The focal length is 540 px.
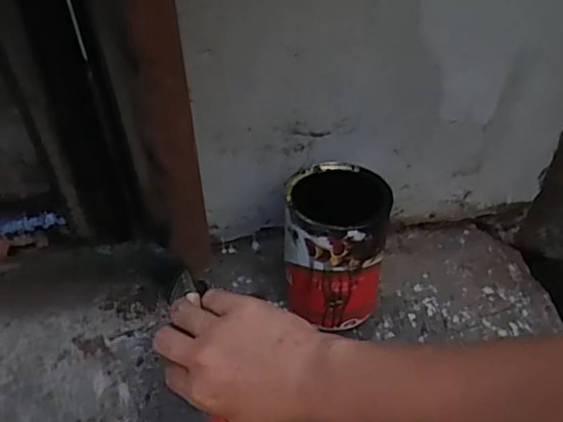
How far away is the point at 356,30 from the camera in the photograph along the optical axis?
447 mm

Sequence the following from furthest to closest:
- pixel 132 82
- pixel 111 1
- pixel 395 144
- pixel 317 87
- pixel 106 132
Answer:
pixel 395 144 > pixel 317 87 > pixel 106 132 > pixel 132 82 > pixel 111 1

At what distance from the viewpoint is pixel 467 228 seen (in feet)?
2.179

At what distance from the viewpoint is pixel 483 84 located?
0.514m

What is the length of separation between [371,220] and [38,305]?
13.09 inches

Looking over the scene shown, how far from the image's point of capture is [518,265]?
0.641 m

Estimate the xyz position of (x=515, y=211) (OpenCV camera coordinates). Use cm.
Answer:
(28.7, 0.0, 65.0)

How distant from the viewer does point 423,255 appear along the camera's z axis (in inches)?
24.92

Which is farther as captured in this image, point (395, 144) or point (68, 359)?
point (395, 144)

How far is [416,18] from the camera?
44.6 cm

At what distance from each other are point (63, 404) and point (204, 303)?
0.223 meters

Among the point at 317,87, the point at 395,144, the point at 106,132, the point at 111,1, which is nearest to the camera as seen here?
the point at 111,1

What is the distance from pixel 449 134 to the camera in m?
0.545

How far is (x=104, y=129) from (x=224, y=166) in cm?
17.1

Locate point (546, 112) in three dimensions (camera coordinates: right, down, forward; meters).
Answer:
(0.274, -0.102, 0.548)

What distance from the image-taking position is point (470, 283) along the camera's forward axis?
0.603m

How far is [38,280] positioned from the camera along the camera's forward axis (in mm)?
572

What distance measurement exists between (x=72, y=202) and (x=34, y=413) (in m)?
0.216

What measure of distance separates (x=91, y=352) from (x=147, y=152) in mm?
228

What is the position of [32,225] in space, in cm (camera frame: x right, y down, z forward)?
(-18.3, 1.1, 40.4)

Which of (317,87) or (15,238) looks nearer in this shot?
(15,238)

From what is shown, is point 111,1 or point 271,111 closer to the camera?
point 111,1

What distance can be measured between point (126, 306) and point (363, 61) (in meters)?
0.316
